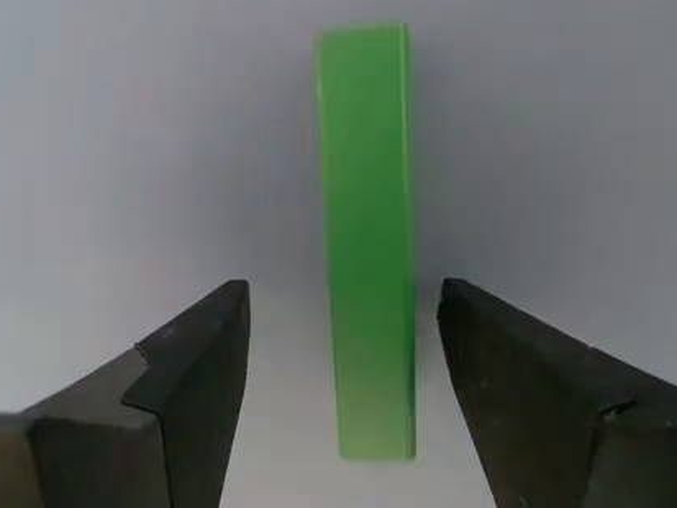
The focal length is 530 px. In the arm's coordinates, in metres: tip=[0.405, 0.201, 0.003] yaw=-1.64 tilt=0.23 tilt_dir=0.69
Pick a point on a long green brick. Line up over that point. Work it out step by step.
Long green brick: at (366, 230)
Spot straight below the gripper: (350, 310)
Offset right in the picture ≈ 0.004 m
Offset up in the picture ≈ 0.019 m
Picture right, in the arm's axes = (cos(yaw), sin(yaw)) = (cos(-1.64), sin(-1.64)) = (-0.069, -0.998)
Picture up, in the arm's axes = (-sin(yaw), cos(yaw)) = (0.998, -0.069)
Move = offset right · picture right + offset up · picture up = 0.004 · (-0.069, -0.998) + 0.019 · (0.998, -0.069) = (0.019, -0.005) m
New position = tip + move = (0.405, 0.201) + (0.019, -0.005) = (0.424, 0.196) m
Distance to move = √(0.019² + (-0.005)²) = 0.01965 m
Lined up already (within 0.02 m)? 0.01965 < 0.02, so yes
